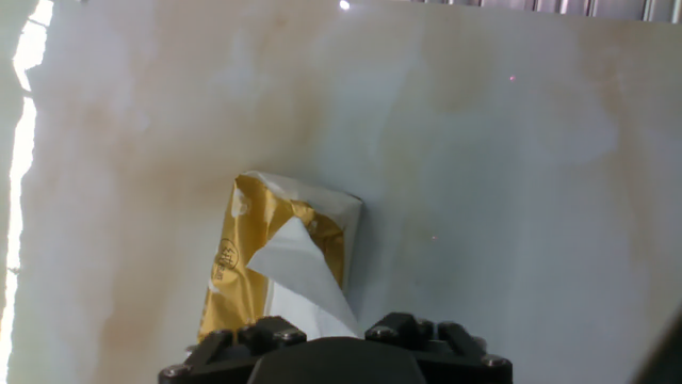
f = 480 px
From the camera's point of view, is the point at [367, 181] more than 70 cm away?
No
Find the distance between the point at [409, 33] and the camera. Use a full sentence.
The point at [409, 33] sits 34.3 cm from the camera.
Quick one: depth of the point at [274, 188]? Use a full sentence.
The point at [274, 188] appears at a camera distance of 32.2 cm.
